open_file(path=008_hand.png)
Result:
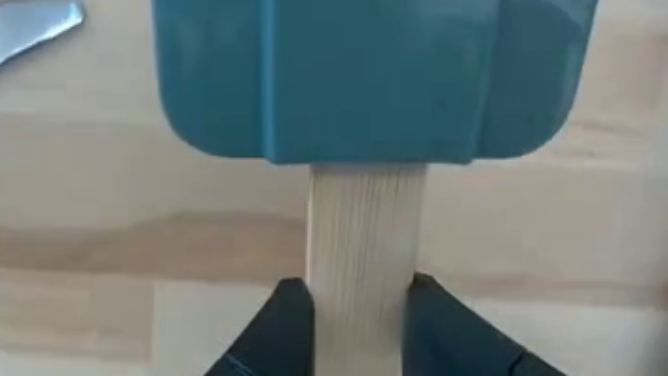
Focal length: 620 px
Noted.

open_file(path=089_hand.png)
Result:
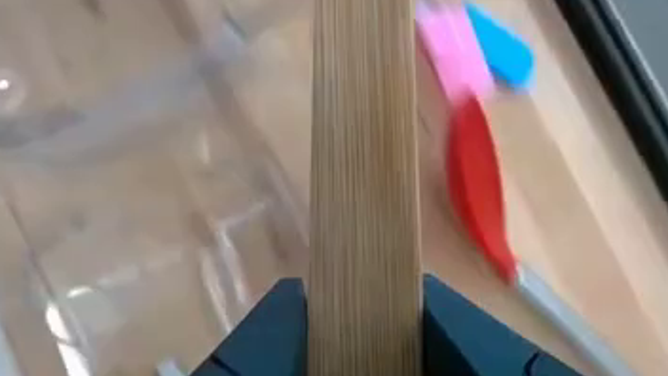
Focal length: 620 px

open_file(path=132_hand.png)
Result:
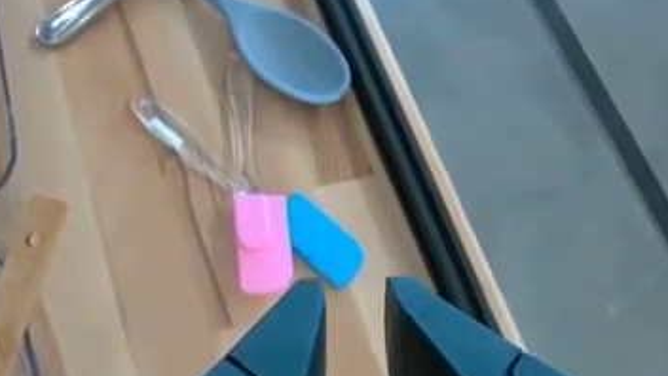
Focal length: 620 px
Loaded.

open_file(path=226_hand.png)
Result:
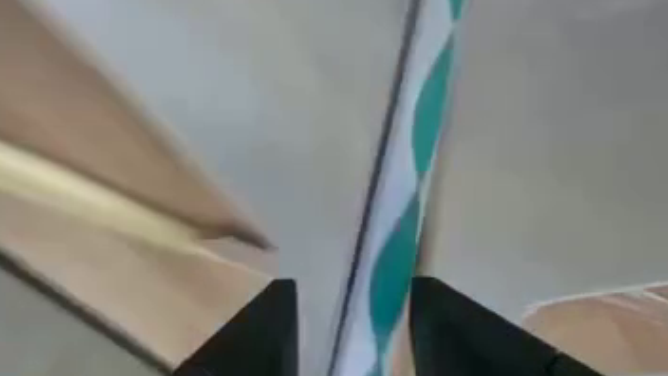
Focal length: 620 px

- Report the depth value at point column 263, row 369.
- 7.2cm
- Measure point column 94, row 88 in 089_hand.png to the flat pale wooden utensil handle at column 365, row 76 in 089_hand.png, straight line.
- 27.5cm
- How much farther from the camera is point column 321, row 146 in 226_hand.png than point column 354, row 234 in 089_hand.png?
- 9.8cm
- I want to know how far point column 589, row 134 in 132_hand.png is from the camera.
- 163.7cm
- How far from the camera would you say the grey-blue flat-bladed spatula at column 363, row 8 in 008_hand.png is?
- 7.8cm
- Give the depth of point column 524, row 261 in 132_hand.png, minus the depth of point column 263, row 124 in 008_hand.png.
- 132.9cm
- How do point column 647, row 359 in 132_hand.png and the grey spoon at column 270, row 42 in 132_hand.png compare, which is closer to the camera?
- The grey spoon at column 270, row 42 in 132_hand.png
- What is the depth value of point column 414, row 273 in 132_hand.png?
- 38.7cm
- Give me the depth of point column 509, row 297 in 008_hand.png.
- 18.9cm
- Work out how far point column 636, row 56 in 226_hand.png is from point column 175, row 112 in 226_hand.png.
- 12.8cm
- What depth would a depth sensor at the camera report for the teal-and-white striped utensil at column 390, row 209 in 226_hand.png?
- 10.5cm
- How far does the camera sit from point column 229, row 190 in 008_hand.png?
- 16.6cm
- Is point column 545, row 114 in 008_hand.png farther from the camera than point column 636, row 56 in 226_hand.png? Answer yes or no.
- No
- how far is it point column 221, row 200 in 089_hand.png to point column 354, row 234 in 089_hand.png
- 25.7cm
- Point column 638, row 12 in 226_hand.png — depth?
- 13.6cm
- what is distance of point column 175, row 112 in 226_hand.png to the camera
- 19.3cm
